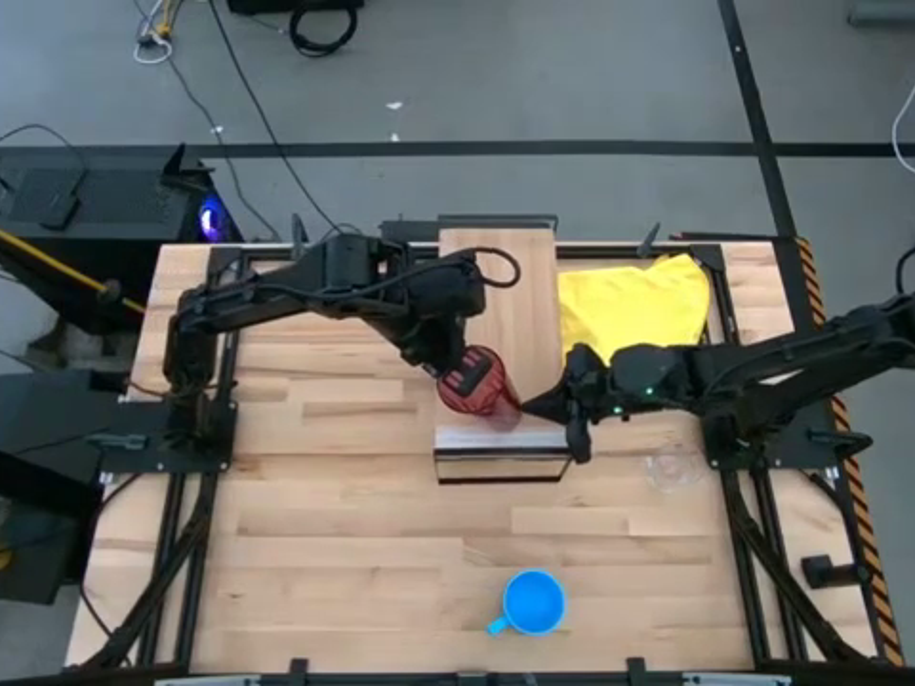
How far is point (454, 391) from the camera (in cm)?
67.2
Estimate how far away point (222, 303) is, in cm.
61.8
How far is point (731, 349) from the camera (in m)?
0.753
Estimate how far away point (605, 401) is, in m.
0.800
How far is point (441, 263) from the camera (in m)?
0.591
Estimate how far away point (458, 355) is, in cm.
68.8
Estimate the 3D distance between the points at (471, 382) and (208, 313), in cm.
28.4
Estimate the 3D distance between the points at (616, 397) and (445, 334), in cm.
25.1
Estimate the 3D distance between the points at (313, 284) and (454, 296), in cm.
13.6
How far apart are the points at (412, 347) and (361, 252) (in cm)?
14.5
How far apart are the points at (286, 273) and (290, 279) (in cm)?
1.1
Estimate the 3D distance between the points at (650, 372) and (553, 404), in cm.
16.2
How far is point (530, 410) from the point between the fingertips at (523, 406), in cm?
1.4
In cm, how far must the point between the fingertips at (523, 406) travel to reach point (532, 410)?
1.7
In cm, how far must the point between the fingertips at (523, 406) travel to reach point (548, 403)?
4.6
